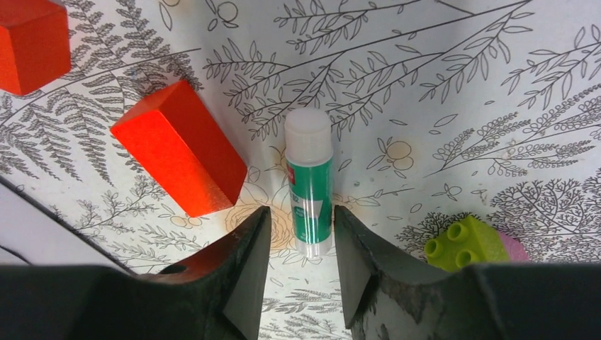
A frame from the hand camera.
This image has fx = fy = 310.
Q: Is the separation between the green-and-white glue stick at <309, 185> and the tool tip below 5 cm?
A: yes
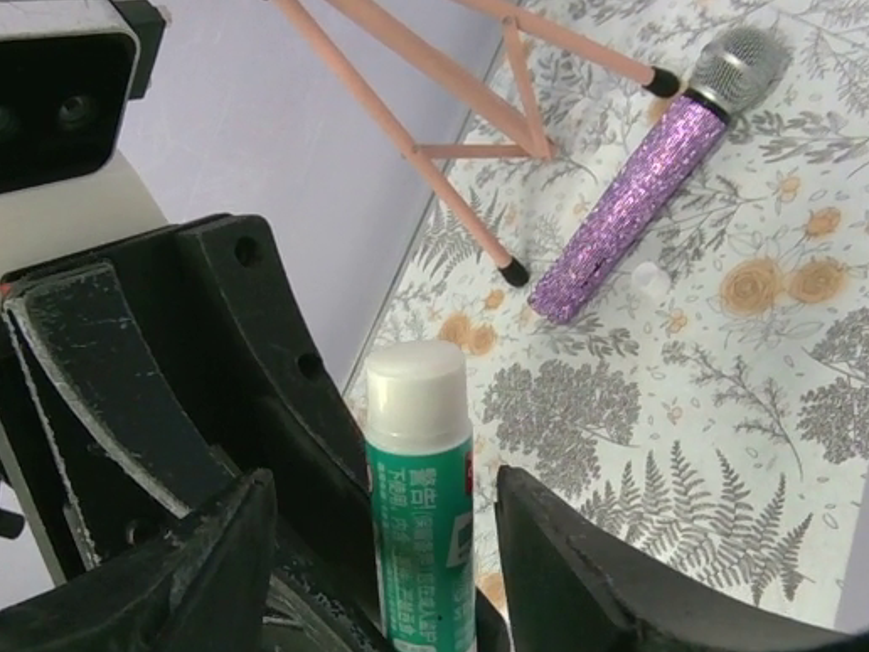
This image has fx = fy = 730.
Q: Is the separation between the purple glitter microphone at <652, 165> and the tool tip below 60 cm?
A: yes
